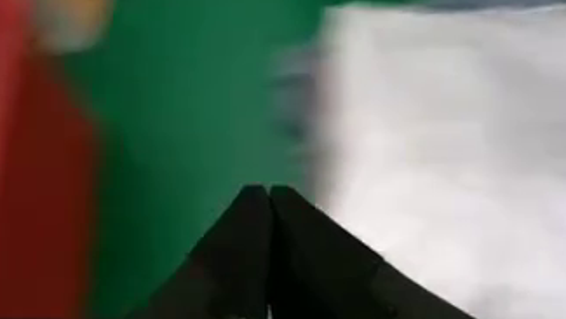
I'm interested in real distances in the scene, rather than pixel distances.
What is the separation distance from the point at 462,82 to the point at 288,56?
18.4 centimetres

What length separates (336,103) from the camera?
39.0 cm

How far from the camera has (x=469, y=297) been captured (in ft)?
1.061

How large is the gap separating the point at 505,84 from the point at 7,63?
31.9 cm

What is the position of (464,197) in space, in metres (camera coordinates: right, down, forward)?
(0.104, 0.022, 0.346)

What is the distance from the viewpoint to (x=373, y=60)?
1.319 feet

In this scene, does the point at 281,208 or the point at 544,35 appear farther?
the point at 544,35

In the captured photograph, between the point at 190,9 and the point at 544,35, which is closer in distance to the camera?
the point at 544,35

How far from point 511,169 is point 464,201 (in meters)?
0.034

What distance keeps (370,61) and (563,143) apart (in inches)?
5.04

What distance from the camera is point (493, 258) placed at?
330mm

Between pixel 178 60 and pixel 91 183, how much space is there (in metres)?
0.158

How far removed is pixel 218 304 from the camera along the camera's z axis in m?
0.065

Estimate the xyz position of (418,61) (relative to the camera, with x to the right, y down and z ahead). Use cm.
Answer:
(9.2, -6.8, 40.0)

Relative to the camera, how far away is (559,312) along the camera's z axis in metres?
0.318

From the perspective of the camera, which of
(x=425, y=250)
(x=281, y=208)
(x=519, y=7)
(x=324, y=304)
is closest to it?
(x=324, y=304)

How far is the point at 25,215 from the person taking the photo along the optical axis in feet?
1.199

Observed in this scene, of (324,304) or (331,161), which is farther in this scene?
(331,161)

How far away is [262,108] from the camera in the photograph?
0.528 meters

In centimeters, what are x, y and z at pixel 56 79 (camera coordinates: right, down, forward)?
(-17.9, -6.3, 42.4)

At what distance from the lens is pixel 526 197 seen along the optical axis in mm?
342

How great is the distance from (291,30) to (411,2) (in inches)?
4.60

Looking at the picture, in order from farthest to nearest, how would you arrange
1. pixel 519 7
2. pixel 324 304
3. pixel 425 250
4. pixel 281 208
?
pixel 519 7 → pixel 425 250 → pixel 281 208 → pixel 324 304
